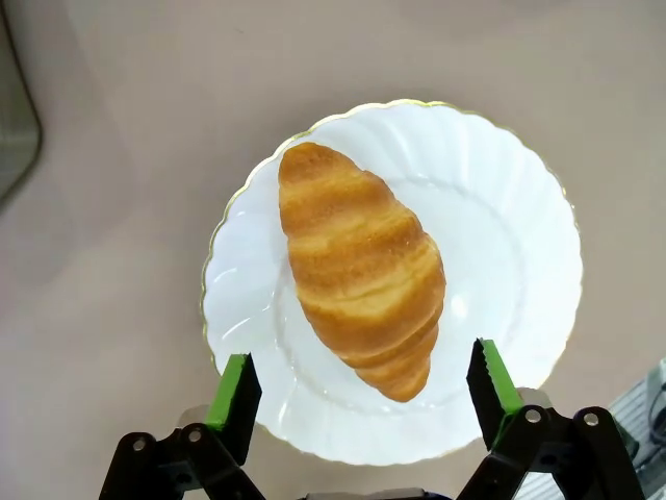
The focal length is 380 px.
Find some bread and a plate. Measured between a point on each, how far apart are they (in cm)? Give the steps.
Bread: at (366, 265), depth ≈ 15.5 cm
Plate: at (495, 213), depth ≈ 19.3 cm
Offset across the image ≈ 8.0 cm
Depth offset = 19.3 - 15.5 = 3.8 cm
Total distance = sqrt(offset across the image^2 + depth offset^2) = sqrt(8.0^2 + 3.8^2) = 8.9 cm
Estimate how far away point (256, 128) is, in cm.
18.3
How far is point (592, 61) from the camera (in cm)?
17.7
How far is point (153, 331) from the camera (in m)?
0.211
